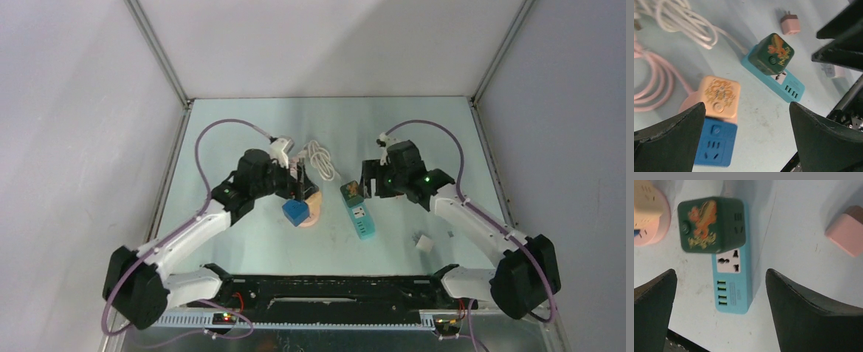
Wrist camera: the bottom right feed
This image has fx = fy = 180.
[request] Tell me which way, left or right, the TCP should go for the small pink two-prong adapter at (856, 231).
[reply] Right
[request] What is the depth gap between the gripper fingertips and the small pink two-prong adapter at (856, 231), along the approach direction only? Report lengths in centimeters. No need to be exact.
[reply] About 6 centimetres
